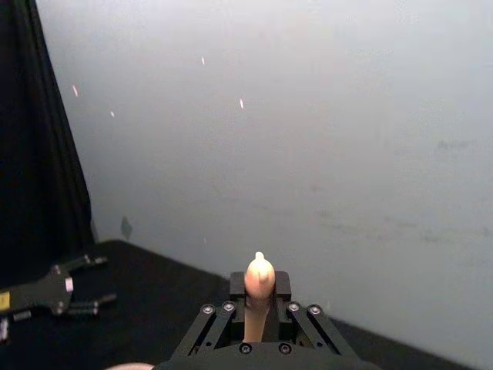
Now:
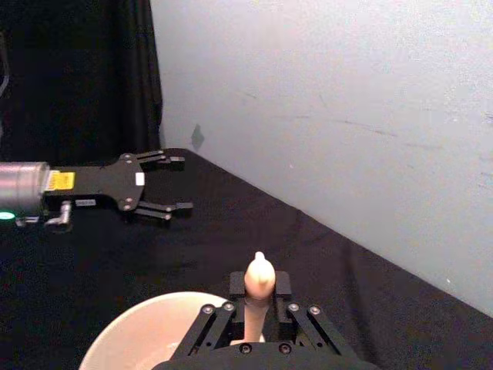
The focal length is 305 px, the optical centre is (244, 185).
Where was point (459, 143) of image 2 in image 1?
[301, 208]
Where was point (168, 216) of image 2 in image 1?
[96, 311]
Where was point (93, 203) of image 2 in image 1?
[29, 314]
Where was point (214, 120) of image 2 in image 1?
[137, 211]
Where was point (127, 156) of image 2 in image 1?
[56, 266]
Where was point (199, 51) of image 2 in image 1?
[116, 156]
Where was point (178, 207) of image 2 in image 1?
[103, 301]
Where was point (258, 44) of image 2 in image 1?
[160, 150]
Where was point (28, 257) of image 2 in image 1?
out of view
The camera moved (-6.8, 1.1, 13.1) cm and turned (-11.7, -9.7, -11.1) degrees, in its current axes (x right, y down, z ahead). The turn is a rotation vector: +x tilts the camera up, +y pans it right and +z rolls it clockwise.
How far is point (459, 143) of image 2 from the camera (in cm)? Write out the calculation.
Same point in image 1: (301, 208)
Lens distortion: small
Without the rotation = (301, 208) rotated by (11.7, 9.7, 11.1) degrees = (357, 162)
Parallax in x = 357 - 459 = -102 px
Pixels from centre = 357 - 244 = 113 px
Depth = (focal length · move right - pixels from centre · move ahead) / parallax = (305 · (-6.8) - 113 · 13.1) / (-102) = (-2074 - 1480.3) / (-102) = -3554.3 / (-102) = 34.8 cm
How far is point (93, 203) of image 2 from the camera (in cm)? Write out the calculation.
Same point in image 1: (29, 314)
Lens distortion: small
Without the rotation = (29, 314) rotated by (11.7, 9.7, 11.1) degrees = (94, 205)
Parallax in y = 205 - 203 = 2 px, too small to triangulate
Depth by eye ≈ 31.7 cm
